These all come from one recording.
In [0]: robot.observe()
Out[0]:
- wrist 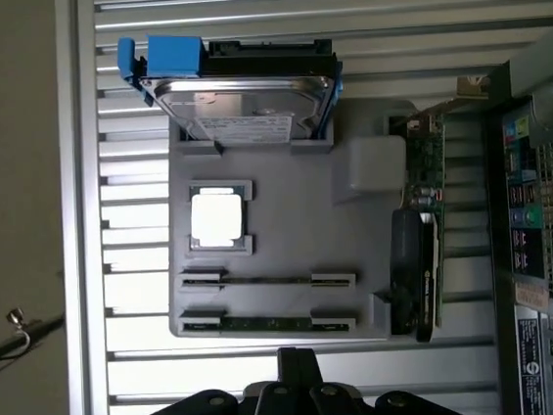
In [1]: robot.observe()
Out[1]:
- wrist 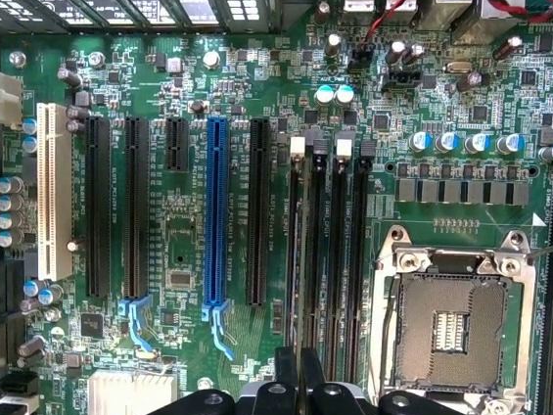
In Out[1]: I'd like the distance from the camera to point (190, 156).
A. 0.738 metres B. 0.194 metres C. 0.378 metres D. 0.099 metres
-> B
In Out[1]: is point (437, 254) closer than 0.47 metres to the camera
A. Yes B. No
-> A
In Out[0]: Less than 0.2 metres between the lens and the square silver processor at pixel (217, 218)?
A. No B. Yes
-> A
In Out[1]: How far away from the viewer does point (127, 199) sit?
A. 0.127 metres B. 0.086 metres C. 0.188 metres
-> C
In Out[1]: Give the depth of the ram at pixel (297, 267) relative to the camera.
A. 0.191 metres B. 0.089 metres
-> A
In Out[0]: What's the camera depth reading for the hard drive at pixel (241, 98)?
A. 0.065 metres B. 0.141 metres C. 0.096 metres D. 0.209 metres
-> D
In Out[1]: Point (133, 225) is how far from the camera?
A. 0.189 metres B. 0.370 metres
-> A
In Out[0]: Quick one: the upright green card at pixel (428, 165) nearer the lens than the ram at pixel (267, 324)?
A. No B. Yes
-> B
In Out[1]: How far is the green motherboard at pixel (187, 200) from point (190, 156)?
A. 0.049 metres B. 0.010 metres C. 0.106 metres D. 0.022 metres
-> D
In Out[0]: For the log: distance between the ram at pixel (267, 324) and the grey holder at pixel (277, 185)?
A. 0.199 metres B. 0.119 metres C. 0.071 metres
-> B
